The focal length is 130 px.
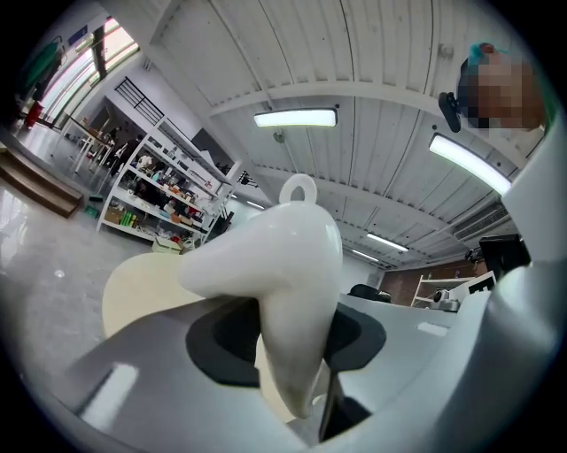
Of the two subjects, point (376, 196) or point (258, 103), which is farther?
point (376, 196)

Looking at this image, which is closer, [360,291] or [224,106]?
[360,291]

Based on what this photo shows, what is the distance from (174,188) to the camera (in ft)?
6.39

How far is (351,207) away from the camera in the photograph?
3322 millimetres

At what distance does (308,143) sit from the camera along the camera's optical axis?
83.48 inches

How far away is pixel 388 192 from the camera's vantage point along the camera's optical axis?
2103 mm

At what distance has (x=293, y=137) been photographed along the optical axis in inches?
84.23

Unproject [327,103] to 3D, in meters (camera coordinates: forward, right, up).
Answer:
(1.277, 0.573, 1.521)

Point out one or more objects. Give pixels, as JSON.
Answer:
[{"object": "small ring", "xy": [299, 188]}]

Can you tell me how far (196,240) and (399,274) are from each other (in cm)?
752.2

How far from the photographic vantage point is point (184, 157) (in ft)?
7.19

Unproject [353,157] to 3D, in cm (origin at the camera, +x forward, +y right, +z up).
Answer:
(188.6, 117.7, 108.3)

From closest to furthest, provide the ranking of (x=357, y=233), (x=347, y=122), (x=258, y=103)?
(x=347, y=122) < (x=258, y=103) < (x=357, y=233)

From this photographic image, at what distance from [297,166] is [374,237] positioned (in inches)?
111.08

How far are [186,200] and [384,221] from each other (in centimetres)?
452.8

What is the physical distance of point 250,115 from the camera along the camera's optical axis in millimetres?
2019

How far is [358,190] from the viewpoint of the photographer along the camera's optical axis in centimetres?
250.6

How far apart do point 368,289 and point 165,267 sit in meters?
1.67
